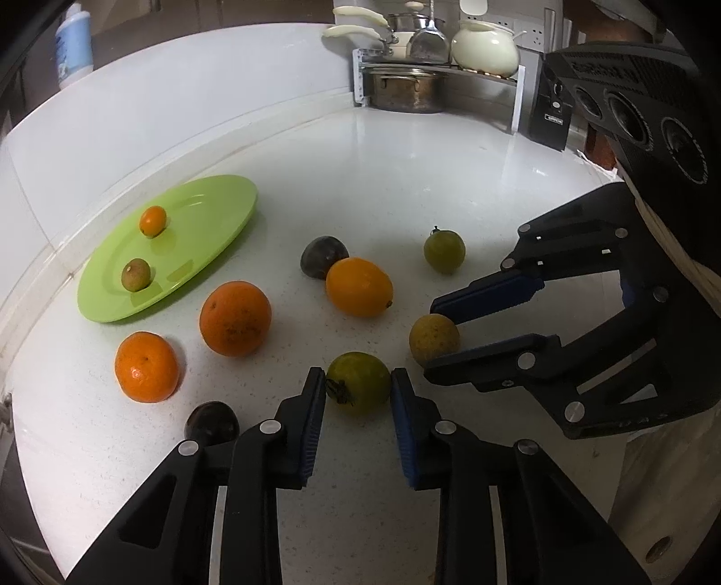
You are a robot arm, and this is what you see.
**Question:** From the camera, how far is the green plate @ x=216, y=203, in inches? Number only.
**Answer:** 9.6

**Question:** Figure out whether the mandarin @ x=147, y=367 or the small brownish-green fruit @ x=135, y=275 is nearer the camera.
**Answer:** mandarin

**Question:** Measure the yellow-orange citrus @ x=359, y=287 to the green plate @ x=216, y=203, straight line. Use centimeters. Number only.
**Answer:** 20.5

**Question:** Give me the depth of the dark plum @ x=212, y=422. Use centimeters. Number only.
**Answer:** 10.0

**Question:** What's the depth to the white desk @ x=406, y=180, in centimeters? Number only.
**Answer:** 26.6

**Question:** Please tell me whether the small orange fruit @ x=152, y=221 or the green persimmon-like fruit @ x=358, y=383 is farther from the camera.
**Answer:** small orange fruit

